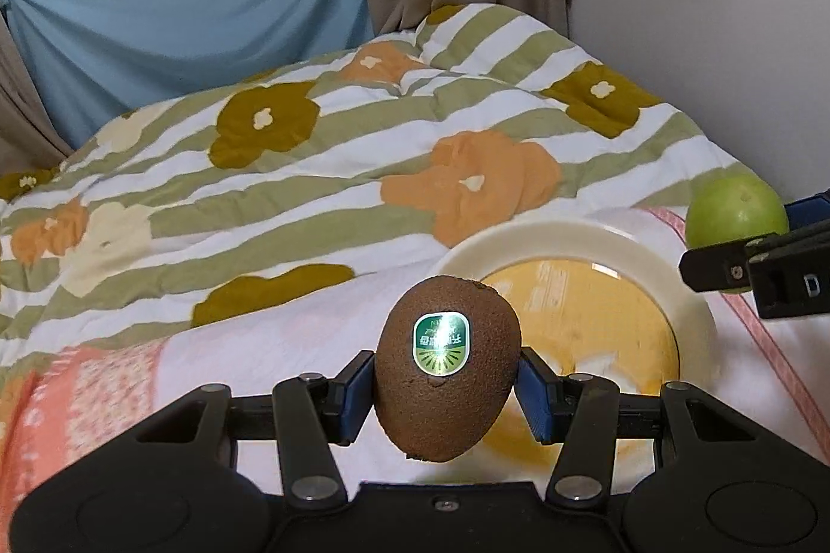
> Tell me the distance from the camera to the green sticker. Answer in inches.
5.2 in.
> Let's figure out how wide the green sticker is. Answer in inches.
0.7 in.
